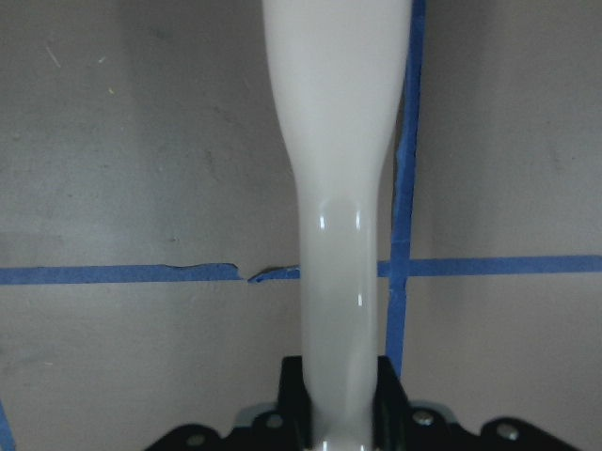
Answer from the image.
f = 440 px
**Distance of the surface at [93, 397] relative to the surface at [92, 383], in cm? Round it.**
Approximately 1 cm.

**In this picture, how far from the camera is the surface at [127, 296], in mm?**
It's 233 mm away.

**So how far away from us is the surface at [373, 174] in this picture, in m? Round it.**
Around 0.13 m.

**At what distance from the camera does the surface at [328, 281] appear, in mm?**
Roughly 129 mm.

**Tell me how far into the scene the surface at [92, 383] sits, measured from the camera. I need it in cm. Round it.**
26 cm, roughly.

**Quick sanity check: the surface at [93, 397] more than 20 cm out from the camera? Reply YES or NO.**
YES

